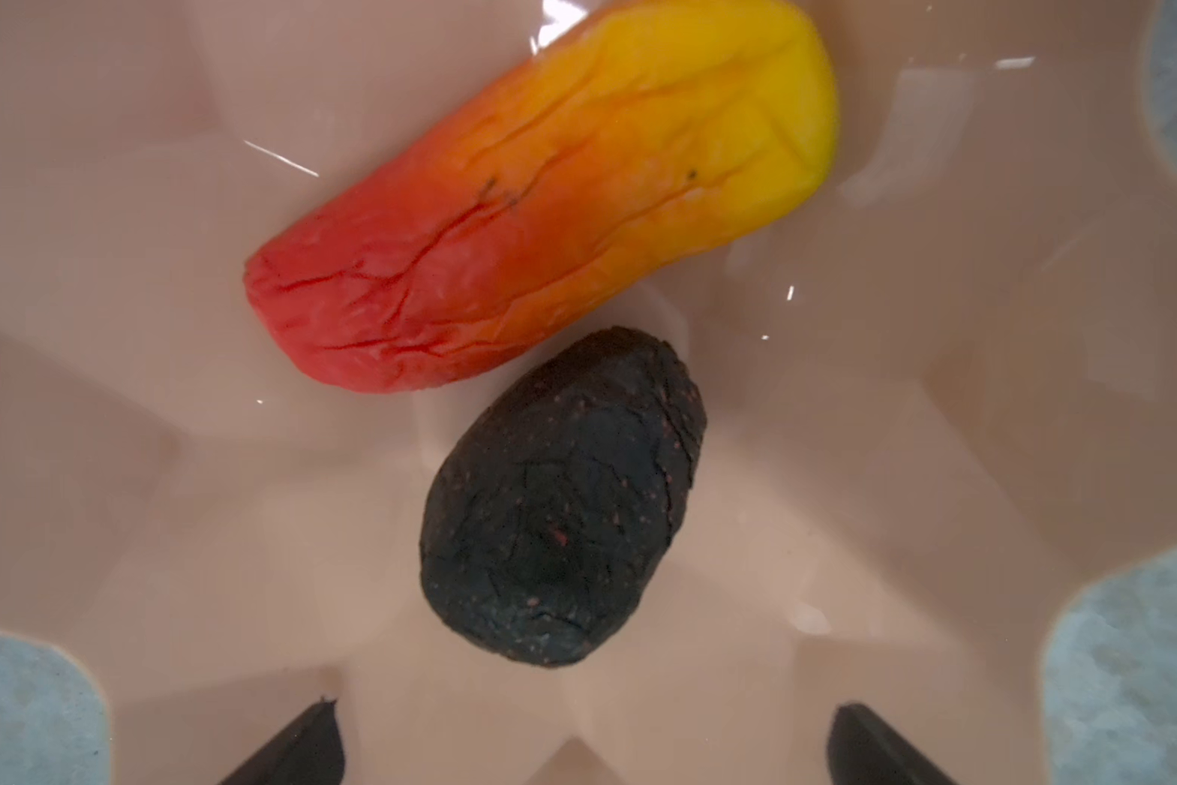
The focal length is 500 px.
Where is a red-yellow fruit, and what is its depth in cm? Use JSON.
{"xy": [544, 205], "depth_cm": 8.8}
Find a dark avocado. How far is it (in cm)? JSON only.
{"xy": [564, 501], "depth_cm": 9.7}
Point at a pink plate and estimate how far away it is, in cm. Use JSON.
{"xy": [919, 385], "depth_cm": 11.7}
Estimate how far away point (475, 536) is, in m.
0.098
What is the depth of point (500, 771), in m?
0.141
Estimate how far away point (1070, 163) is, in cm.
8.7
